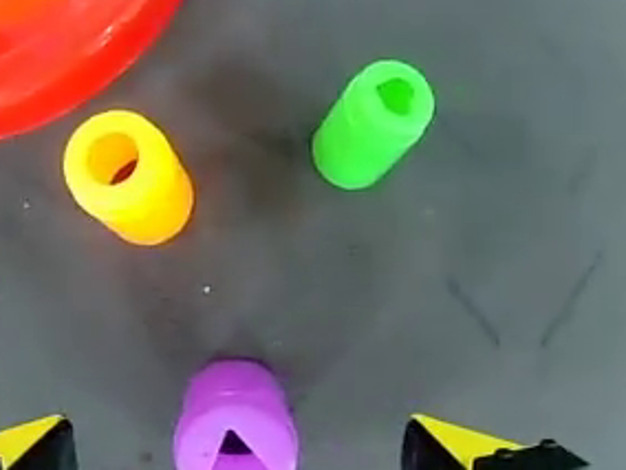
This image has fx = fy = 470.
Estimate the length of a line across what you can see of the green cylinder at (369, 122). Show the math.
Actual size: about 2.4 cm
Edge pixels: (340, 96), (404, 154)
Size in pixels = sqrt((404 - 340)^2 + (154 - 96)^2) = 86 px
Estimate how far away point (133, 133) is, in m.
0.111
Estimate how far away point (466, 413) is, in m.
0.165
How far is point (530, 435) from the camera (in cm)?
16.6
